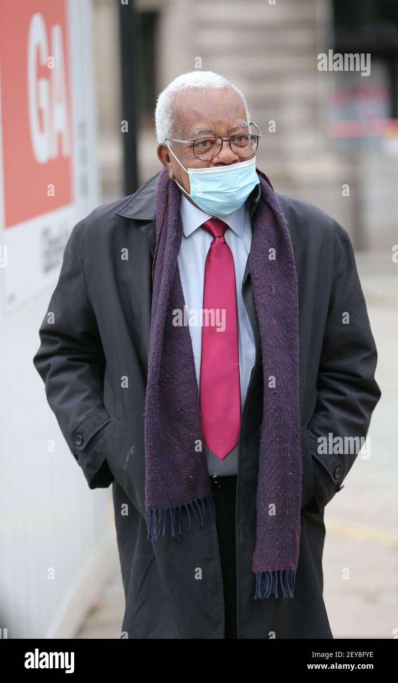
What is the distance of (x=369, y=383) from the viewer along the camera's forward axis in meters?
2.69

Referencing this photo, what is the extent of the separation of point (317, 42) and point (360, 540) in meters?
14.1

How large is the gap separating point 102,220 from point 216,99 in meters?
0.49

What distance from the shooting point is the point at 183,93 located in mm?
2568

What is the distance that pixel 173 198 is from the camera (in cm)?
267

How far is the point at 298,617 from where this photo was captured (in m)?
2.79

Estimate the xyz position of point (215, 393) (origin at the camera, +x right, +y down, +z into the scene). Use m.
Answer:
(0.05, 0.15, 2.57)

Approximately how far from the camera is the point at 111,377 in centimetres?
271

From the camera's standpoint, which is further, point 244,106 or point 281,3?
point 281,3

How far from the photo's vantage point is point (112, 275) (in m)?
2.64

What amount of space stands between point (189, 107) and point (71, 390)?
887 mm

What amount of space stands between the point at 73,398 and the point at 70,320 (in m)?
0.23

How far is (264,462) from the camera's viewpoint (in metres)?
2.53

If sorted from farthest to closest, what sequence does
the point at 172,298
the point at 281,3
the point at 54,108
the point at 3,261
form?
the point at 281,3 → the point at 54,108 → the point at 3,261 → the point at 172,298

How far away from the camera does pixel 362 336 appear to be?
2.69 metres

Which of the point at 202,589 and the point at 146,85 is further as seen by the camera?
the point at 146,85

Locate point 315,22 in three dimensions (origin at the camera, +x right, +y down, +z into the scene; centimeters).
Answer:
(220, -602, 1731)

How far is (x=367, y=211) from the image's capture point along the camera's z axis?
16219mm

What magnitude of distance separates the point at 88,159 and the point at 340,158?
1282cm

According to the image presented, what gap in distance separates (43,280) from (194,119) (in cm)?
143

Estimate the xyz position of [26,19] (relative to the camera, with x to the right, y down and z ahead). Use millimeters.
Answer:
(-667, -1247, 3551)

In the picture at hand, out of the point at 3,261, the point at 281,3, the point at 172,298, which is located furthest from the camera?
the point at 281,3

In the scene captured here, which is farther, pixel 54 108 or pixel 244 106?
pixel 54 108
